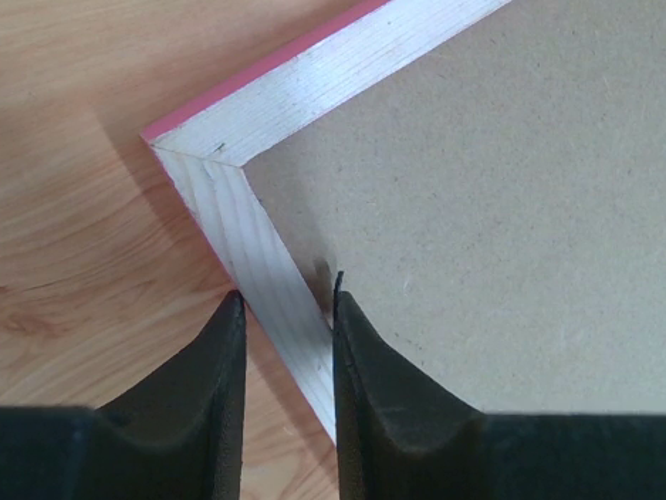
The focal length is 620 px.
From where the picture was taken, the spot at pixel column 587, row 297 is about nineteen centimetres away.
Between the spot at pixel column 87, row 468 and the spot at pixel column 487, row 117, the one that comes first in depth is the spot at pixel column 87, row 468.
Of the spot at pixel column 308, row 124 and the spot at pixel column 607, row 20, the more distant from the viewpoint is the spot at pixel column 607, row 20.
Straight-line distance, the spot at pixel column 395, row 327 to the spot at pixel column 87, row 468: thirteen centimetres.
